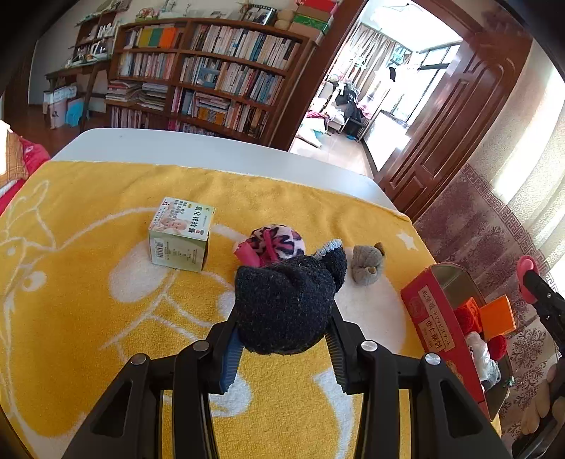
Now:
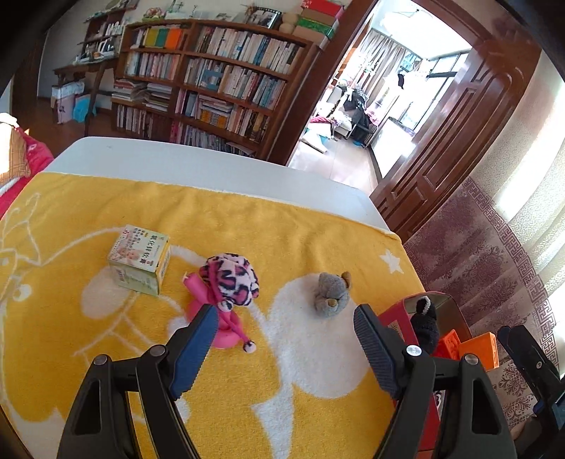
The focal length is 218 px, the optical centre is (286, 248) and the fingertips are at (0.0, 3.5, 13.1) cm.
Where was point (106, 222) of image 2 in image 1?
[130, 203]
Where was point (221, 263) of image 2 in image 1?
[277, 230]
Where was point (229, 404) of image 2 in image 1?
[291, 378]
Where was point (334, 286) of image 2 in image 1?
[372, 255]
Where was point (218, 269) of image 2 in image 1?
[274, 236]
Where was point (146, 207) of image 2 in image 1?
[173, 188]
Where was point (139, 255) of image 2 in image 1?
[186, 224]
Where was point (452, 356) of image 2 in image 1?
[475, 319]
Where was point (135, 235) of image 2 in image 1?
[178, 206]
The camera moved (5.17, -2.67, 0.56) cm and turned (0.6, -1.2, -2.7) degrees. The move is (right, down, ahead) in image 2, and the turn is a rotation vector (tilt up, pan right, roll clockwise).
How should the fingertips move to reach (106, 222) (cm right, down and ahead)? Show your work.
Same point in image 1: (130, 203)
Lens distortion: too large to triangulate
Depth ≈ 20.5 cm
Right of the camera ≈ -22.9 cm
Down from the camera ≈ -3.3 cm
From the fingertips = (right, down, depth) - fingertips = (-22.9, -3.3, 20.5) - (0.0, 3.5, 13.1) = (-22.9, -6.8, 7.4) cm
Would closing now pinch that exact spot? no
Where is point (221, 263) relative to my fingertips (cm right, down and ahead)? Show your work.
Same point in image 1: (277, 230)
Lens distortion: small
Without the rotation = (277, 230) rotated by (-0.6, 1.2, 2.7) degrees = (282, 232)
Parallax in x = 282 - 221 = 61 px
Pixels from centre = 282 - 286 = -4 px
Depth = (focal length · move right - pixels from centre · move ahead) / parallax = (218 · 5.17 - (-4) · 0.56) / 61 = (1127.06 - (-2.24)) / 61 = 1129.3 / 61 = 18.5 cm
Right of the camera ≈ -5.6 cm
Down from the camera ≈ 1.4 cm
From the fingertips = (right, down, depth) - fingertips = (-5.6, 1.4, 18.5) - (0.0, 3.5, 13.1) = (-5.6, -2.1, 5.4) cm
Would closing now pinch that exact spot? no
